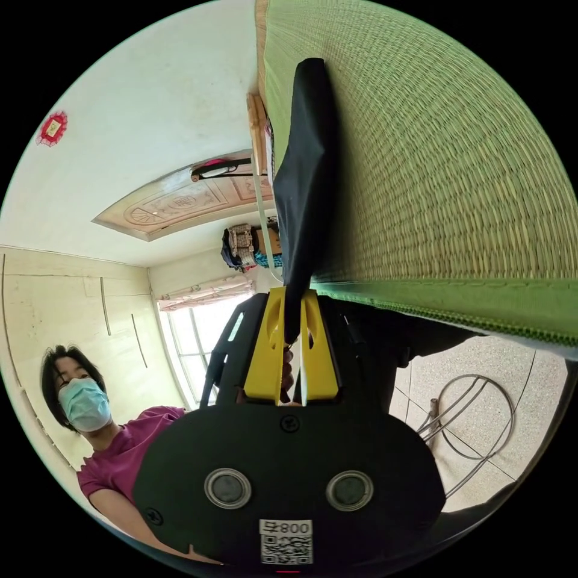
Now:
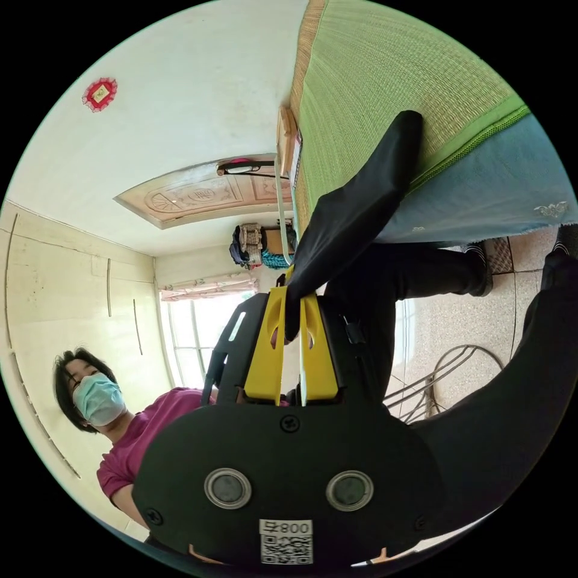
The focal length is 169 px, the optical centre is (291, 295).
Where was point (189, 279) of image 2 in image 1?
[186, 286]
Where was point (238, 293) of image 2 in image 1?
[235, 297]
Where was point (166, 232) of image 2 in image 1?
[154, 243]
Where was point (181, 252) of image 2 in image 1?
[174, 260]
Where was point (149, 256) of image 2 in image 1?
[142, 267]
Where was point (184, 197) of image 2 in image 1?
[164, 208]
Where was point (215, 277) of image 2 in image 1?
[210, 282]
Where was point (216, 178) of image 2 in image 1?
[193, 184]
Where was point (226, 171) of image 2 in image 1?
[201, 176]
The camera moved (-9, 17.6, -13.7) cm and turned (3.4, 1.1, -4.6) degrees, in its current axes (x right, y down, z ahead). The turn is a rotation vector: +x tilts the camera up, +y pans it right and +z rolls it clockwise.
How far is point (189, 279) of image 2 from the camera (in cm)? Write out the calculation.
Same point in image 1: (186, 286)
Lens distortion: too large to triangulate
Depth ≈ 335.2 cm
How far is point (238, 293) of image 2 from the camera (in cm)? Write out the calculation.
Same point in image 1: (235, 297)
Lens distortion: small
Without the rotation = (235, 297) rotated by (-3.4, -1.1, 4.6) degrees = (231, 302)
Shift in y = 302 - 293 = 9 px, too small to triangulate
Depth ≈ 344.2 cm
